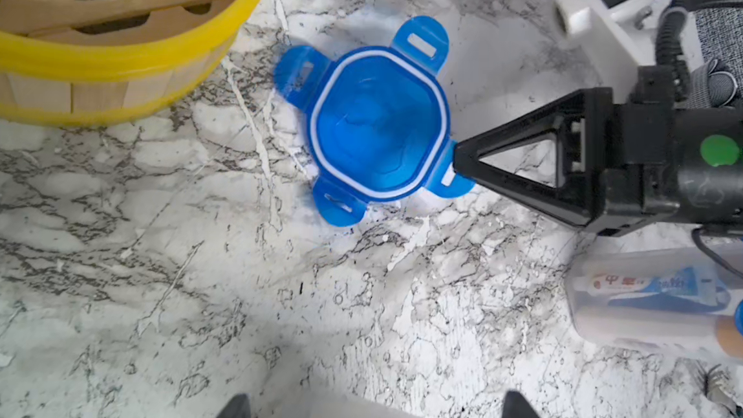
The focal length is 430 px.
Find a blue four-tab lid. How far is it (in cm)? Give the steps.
Pixel: (375, 132)
Edges: (307, 140), (448, 106)
Size in the image = sqrt((448 - 307)^2 + (140 - 106)^2) = 145 px
Real size: about 7.9 cm
Depth = focal length * real size / size in the image = 430 * 7.9 / 145 = 23.4 cm
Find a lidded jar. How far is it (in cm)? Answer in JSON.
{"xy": [676, 303], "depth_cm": 29.2}
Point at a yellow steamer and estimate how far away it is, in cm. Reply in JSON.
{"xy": [35, 61], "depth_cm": 13.3}
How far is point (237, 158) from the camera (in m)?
0.223
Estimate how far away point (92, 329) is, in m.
0.177
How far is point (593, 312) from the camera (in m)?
0.338
